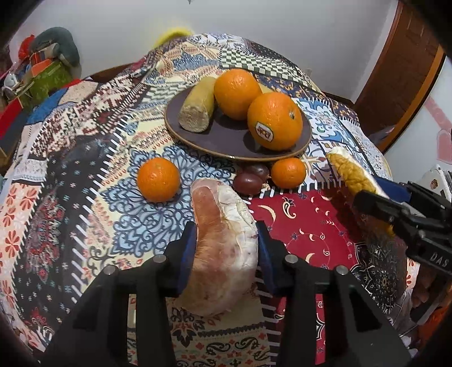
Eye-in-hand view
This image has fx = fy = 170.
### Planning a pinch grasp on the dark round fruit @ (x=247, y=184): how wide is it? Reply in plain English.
The true width of the dark round fruit @ (x=247, y=184) is 1.0 in.

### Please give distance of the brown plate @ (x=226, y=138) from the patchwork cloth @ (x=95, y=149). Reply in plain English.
The estimated distance from the patchwork cloth @ (x=95, y=149) to the brown plate @ (x=226, y=138) is 6.1 in.

